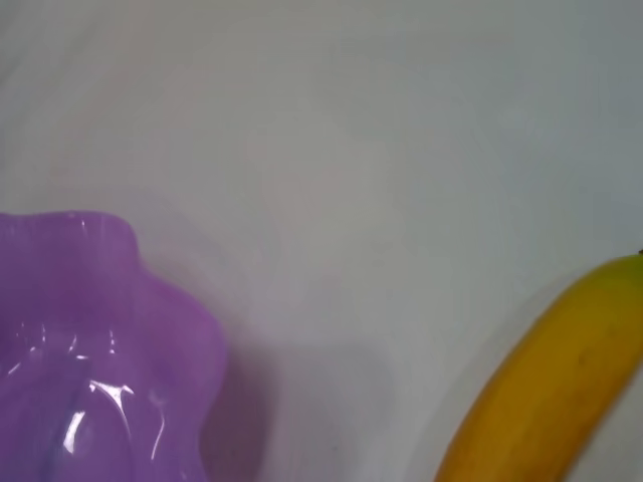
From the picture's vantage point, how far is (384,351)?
0.264 meters

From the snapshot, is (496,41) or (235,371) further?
(496,41)

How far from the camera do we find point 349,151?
0.319 m

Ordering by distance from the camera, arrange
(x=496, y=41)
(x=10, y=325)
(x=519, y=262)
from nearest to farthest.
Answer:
(x=519, y=262), (x=10, y=325), (x=496, y=41)

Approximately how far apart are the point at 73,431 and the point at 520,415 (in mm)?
194

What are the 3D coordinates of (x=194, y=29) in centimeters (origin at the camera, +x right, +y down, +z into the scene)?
(-8.5, -13.6, 39.1)

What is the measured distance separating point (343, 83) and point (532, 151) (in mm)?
111

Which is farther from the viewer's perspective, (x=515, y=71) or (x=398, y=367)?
(x=515, y=71)

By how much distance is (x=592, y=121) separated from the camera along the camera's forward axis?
0.961ft

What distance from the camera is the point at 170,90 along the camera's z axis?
1.217 ft

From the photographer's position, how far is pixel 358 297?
0.914ft

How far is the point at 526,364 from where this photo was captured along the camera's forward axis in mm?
212

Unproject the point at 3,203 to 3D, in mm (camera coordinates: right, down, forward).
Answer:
(-191, -23, 361)

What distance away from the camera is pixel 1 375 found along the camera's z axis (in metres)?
0.295

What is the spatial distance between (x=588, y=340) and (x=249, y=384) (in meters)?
0.142

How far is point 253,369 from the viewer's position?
10.81 inches

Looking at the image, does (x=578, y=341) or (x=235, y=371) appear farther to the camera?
(x=235, y=371)

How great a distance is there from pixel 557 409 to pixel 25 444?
0.749 ft

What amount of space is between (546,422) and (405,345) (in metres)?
0.074

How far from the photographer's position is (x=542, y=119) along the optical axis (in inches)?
11.81

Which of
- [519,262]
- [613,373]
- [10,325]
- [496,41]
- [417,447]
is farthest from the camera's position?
[496,41]

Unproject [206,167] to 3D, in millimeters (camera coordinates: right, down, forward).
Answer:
(-67, -42, 336)

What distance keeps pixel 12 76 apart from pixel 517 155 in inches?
13.18
